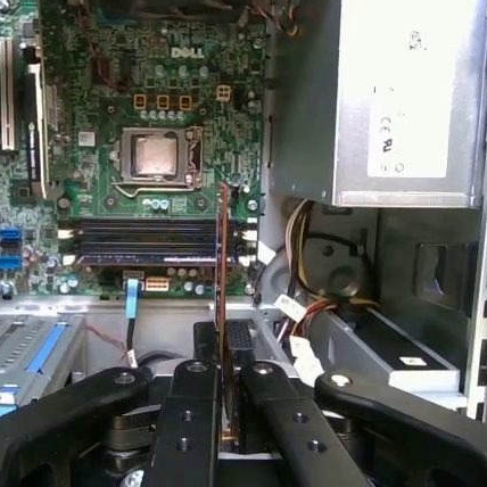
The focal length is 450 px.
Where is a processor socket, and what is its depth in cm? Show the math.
Position in the image: (153, 157)
Edges: (112, 158), (200, 158)
Span in the image = 200 - 112 = 88 px
True span ≈ 7.2 cm
Distance = focal length · true span / span in the image = 450 · 7.2 / 88 = 36.8 cm
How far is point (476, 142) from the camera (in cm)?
23.6
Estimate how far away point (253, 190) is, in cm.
37.9
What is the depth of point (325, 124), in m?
0.248
